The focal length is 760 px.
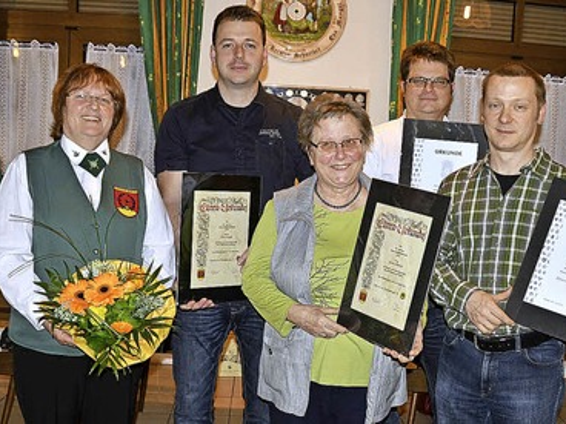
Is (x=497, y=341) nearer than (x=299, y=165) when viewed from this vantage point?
Yes

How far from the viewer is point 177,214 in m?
2.86

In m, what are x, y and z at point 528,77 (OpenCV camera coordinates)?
(0.72, -0.40, 2.22)

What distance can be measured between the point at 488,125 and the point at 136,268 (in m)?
1.16

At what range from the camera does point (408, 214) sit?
2193mm

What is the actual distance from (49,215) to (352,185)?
950 millimetres

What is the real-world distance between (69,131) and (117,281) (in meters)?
0.53

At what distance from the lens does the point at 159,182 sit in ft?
9.65

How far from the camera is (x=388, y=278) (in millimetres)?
2215

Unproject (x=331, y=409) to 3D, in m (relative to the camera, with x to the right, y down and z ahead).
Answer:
(0.15, 0.61, 2.36)

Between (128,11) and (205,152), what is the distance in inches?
116

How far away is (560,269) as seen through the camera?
6.87 ft

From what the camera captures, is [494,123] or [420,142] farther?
[420,142]

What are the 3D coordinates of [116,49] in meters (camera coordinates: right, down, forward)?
(-1.17, -1.14, 5.42)

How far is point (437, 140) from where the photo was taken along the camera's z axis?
9.43 feet

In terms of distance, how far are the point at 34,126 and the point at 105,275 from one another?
3.48 meters

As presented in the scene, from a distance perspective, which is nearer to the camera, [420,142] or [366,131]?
[366,131]

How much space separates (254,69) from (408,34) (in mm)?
2675

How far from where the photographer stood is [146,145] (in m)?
5.49

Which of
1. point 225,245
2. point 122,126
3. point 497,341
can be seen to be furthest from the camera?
point 122,126

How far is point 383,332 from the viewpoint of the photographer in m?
2.22

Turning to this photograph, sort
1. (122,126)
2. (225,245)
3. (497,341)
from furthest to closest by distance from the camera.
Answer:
(122,126) → (225,245) → (497,341)

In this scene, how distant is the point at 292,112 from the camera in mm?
3042
